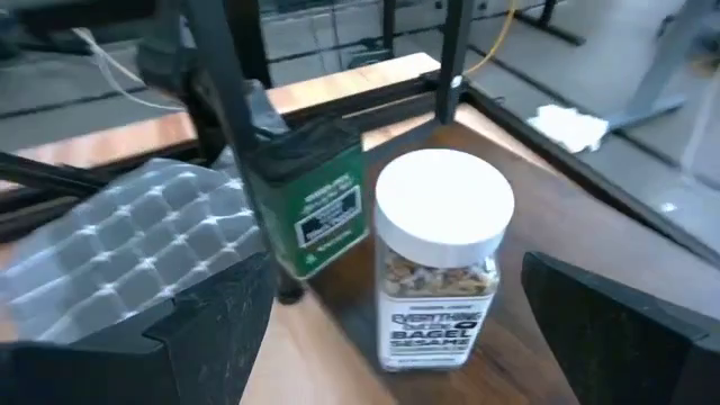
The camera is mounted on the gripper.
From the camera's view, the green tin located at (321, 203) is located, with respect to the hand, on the left.
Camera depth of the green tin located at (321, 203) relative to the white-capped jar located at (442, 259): farther.
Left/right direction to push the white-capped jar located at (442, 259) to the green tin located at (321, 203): left.
